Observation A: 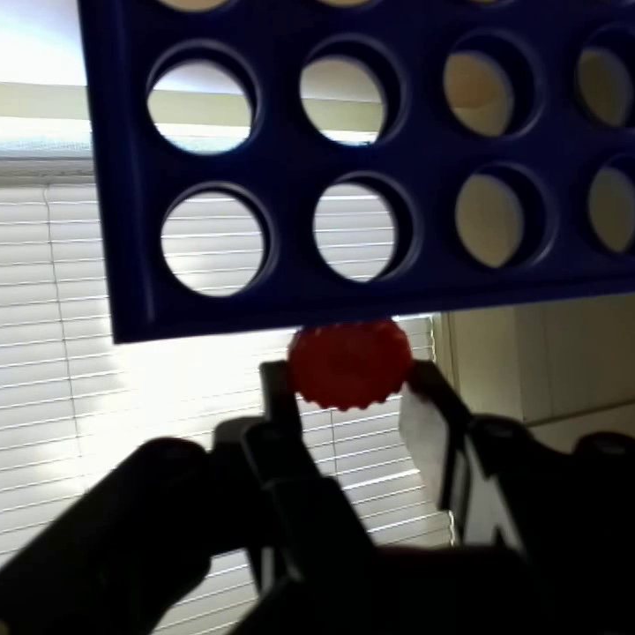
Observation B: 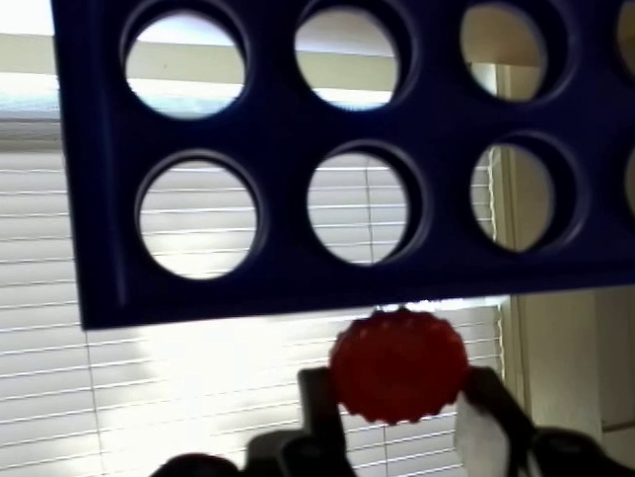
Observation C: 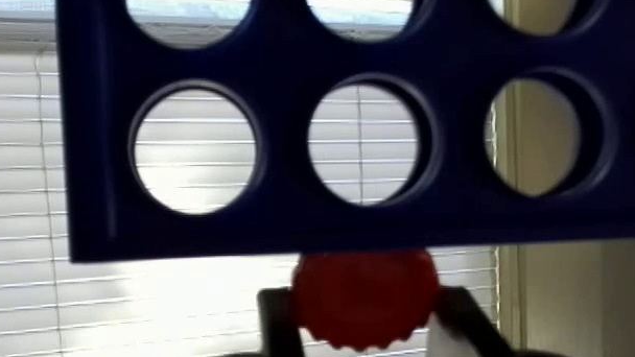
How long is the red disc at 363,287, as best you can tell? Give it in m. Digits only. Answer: 0.029
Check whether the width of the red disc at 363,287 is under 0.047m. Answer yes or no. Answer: yes
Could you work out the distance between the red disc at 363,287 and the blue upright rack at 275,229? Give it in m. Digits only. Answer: 0.022
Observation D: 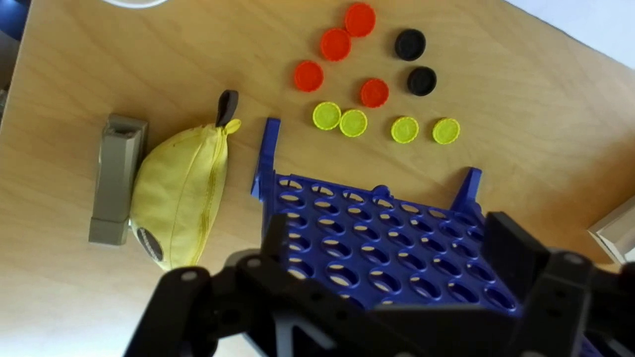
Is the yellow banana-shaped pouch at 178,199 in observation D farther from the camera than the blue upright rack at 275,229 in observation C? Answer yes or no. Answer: yes
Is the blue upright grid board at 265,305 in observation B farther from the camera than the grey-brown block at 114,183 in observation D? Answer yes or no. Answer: no
